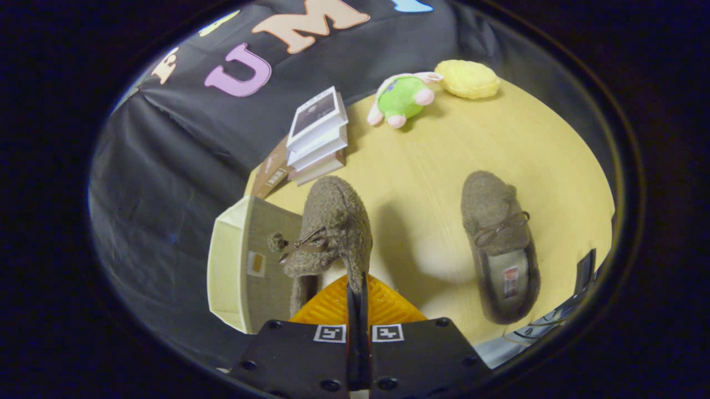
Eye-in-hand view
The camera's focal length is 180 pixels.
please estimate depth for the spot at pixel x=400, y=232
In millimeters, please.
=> 301 millimeters.
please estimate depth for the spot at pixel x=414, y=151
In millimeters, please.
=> 353 millimeters.
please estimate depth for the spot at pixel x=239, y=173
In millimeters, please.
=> 870 millimeters.
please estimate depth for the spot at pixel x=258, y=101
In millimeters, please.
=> 611 millimeters.
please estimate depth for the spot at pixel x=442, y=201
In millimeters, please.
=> 284 millimeters.
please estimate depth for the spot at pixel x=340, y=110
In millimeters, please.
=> 381 millimeters.
